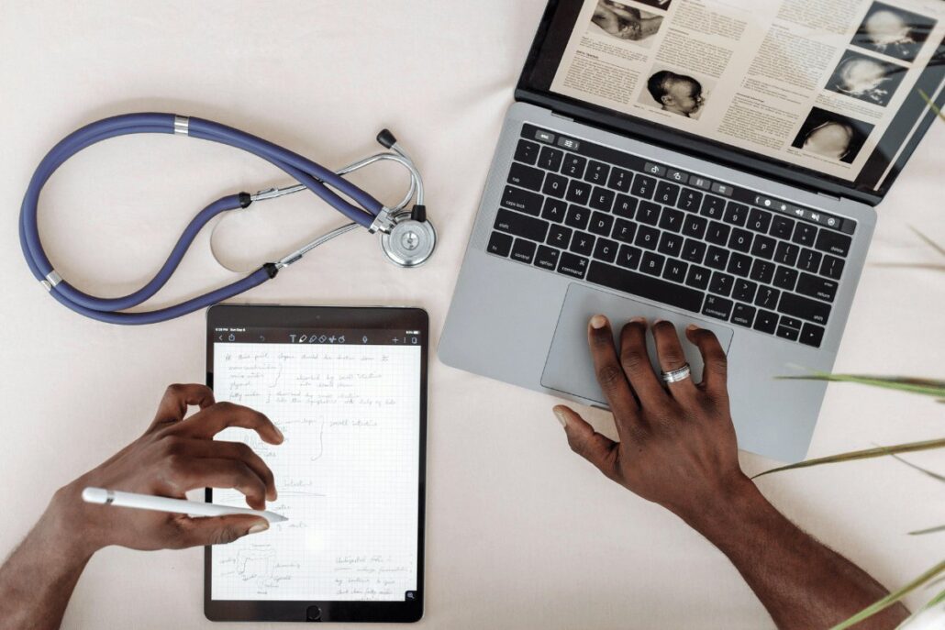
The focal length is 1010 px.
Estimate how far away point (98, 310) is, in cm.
80.1
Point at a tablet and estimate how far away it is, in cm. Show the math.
Location: (326, 461)
Edges: (326, 308), (326, 620)
Size in pixels = 620 - 308 = 312 px
True size ≈ 25.0 cm
Depth = focal length * true size / size in pixels = 1010 * 25.0 / 312 = 80.9 cm
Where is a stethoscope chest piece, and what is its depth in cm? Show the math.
Location: (409, 243)
Edges: (383, 249), (436, 235)
Size in pixels = sqrt((436 - 383)^2 + (249 - 235)^2) = 55 px
True size ≈ 4.4 cm
Depth = focal length * true size / size in pixels = 1010 * 4.4 / 55 = 80.8 cm
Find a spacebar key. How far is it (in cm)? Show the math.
Location: (646, 286)
Edges: (590, 270), (701, 303)
Size in pixels = sqrt((701 - 590)^2 + (303 - 270)^2) = 116 px
True size ≈ 9.3 cm
Depth = focal length * true size / size in pixels = 1010 * 9.3 / 116 = 81.0 cm
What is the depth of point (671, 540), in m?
0.827
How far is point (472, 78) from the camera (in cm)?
82.7
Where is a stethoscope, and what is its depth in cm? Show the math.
Location: (309, 176)
Edges: (20, 226), (422, 198)
Size in pixels = sqrt((422 - 20)^2 + (226 - 198)^2) = 403 px
True size ≈ 31.7 cm
Depth = focal length * true size / size in pixels = 1010 * 31.7 / 403 = 79.4 cm
